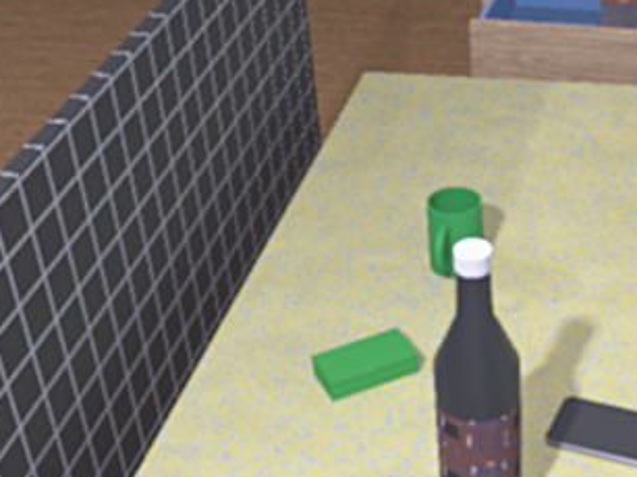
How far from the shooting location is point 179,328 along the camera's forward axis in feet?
5.265

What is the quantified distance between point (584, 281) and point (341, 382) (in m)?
0.341

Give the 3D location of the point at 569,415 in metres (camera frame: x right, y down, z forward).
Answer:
(0.254, 0.180, 1.285)

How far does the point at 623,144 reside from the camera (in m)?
1.762

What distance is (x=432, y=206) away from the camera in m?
1.529

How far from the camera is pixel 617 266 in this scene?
151.5 cm

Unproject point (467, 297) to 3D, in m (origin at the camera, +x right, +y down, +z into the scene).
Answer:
(0.121, 0.048, 1.040)

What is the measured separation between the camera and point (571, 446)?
1.248 metres

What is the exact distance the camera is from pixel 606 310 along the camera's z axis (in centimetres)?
144.4

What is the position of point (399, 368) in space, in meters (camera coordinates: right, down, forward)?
(0.086, 0.138, 1.368)

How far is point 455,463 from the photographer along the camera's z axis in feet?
3.660

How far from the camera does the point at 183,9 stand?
1.556 m

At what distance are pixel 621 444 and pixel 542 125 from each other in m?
0.692

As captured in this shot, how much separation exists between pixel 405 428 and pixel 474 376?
266 millimetres

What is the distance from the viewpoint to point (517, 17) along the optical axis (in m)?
2.391
